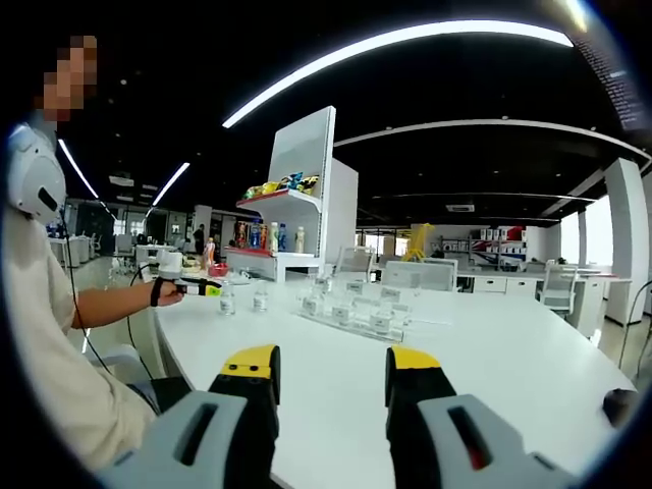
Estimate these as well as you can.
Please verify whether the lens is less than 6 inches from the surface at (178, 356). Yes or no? No.
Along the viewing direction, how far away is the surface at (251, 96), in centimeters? 210.0 centimeters.
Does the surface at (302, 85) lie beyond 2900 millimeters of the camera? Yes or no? No.
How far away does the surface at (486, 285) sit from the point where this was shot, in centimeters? 190.3 centimeters.
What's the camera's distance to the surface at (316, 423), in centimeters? 18.4 centimeters.
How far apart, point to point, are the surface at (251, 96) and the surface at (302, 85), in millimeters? 669 millimeters.
